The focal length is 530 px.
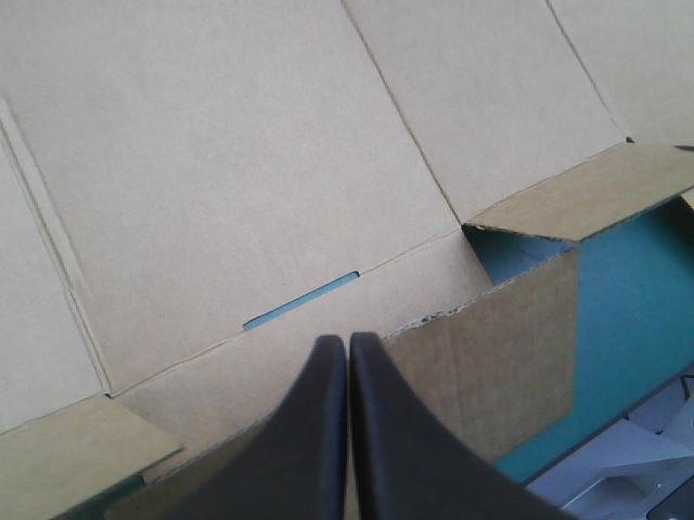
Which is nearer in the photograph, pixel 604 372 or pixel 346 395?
pixel 346 395

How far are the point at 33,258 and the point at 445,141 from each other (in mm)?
193

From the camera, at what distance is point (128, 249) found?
0.228m

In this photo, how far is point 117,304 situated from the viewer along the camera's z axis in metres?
0.222

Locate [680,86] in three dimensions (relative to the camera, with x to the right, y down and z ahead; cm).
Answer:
(18.9, -8.3, 30.4)

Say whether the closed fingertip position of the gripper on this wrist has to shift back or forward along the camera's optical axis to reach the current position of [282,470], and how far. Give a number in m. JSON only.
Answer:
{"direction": "back", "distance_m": 0.051}

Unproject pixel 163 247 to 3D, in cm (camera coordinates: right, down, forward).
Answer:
(-7.7, 0.6, 23.1)

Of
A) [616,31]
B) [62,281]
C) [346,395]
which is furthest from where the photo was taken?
[616,31]

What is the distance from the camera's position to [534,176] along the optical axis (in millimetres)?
271

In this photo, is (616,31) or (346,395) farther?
(616,31)

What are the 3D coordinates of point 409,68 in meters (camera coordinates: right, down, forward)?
(0.034, -0.085, 0.278)

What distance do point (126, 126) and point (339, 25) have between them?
4.66 inches

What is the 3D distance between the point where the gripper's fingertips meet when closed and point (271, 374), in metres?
0.112

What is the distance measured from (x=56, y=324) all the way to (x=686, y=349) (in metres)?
0.282

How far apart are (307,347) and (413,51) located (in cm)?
16.2

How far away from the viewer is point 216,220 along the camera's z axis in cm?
23.8

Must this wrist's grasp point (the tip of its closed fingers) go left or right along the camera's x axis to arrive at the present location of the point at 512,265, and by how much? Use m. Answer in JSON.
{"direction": "right", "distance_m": 0.079}

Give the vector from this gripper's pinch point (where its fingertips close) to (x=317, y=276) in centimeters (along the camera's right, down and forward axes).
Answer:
(-1.3, -1.2, 11.8)

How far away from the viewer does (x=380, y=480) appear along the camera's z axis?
0.065 m

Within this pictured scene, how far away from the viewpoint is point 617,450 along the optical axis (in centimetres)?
23.9

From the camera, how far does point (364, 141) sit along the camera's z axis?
0.858 feet

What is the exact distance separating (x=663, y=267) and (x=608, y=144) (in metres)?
0.068

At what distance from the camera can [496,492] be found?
0.062 m

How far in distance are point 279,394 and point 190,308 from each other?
52 millimetres

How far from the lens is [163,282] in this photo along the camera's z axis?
227 millimetres

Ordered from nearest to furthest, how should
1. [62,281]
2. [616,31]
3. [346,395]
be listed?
[346,395] < [62,281] < [616,31]
